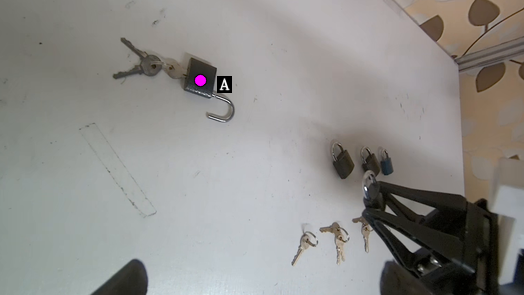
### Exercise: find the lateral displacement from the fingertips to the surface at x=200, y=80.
Left: 6.3 centimetres.

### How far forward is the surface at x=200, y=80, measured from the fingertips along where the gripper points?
18.1 centimetres.

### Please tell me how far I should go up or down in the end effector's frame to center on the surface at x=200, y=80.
Up: 3.3 centimetres.

